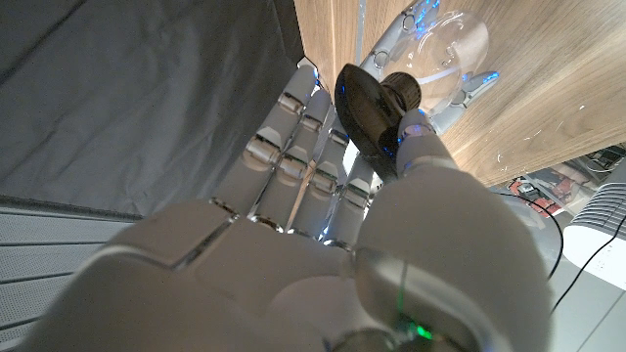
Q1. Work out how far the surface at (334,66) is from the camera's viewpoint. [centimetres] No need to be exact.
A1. 71 cm

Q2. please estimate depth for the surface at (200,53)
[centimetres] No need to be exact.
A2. 56 cm

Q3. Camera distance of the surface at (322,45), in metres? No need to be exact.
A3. 0.68 m

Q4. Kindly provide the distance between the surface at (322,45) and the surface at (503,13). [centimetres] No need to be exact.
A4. 50 cm

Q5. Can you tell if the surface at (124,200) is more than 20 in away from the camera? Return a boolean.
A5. true

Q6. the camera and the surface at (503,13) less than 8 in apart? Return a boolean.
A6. false

